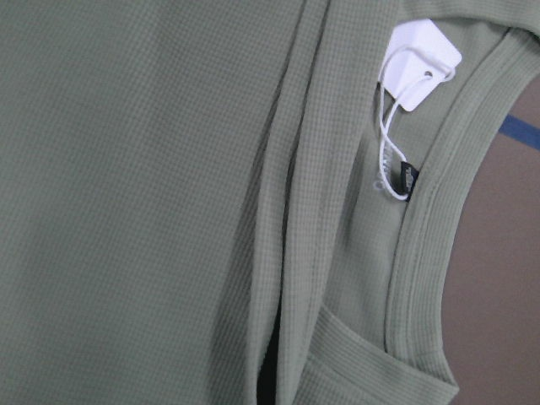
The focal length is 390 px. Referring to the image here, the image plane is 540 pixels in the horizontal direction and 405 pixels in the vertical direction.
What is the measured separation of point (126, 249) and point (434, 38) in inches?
6.52

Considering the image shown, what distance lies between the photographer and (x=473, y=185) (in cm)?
18.0

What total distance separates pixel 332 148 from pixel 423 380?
0.11 meters

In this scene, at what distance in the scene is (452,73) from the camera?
179mm

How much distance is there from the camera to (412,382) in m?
0.17

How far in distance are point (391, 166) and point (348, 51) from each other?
0.05 metres

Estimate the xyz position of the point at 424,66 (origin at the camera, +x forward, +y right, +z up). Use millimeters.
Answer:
(178, 70, 62)

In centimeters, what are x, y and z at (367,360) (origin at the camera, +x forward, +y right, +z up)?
(17.1, 4.2, -7.0)

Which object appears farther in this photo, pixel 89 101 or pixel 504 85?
pixel 504 85

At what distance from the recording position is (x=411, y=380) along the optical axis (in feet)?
0.56

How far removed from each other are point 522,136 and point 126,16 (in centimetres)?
18.6

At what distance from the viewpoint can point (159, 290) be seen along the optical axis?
0.16 metres

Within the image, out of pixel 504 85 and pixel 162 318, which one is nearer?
pixel 162 318

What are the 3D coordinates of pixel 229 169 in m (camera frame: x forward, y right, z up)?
(0.167, -0.018, 0.014)

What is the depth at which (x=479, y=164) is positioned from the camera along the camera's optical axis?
18.0 centimetres

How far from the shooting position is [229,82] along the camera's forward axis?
0.548 feet

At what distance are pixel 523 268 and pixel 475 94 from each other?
84 millimetres

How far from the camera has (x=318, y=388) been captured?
167mm

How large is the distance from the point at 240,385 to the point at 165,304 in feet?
0.15

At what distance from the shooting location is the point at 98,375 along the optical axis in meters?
0.16
